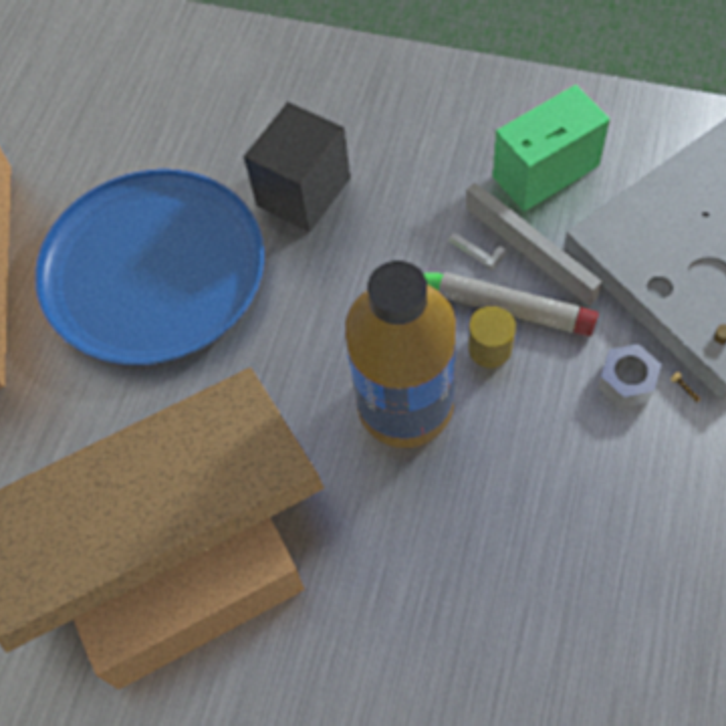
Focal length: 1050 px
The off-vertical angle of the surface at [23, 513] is 61 deg.
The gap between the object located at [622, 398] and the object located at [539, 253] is 41 mm.
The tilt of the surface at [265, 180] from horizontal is 90 deg.
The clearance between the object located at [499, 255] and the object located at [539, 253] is 9 mm.
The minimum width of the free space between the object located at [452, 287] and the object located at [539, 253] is 9 mm.
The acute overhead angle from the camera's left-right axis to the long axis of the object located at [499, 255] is 39 deg.
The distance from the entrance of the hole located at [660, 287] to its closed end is 6 mm.
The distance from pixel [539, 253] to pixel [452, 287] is 61 mm.
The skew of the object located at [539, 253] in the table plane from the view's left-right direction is 46 deg.
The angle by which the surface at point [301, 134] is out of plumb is 90 deg.
